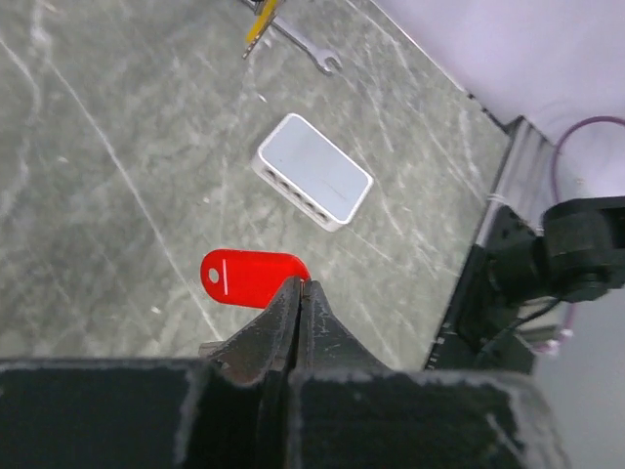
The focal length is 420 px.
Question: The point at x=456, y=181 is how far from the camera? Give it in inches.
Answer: Looks like 20.1 in.

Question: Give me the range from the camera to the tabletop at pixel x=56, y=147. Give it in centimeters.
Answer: About 31.5 cm from the camera.

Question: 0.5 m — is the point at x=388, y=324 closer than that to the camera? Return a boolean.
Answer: true

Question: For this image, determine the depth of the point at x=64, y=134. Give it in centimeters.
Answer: I'd say 32.1 cm.

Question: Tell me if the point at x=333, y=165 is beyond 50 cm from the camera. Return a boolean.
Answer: false

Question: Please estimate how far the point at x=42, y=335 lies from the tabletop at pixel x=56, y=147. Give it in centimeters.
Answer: approx 13.8 cm

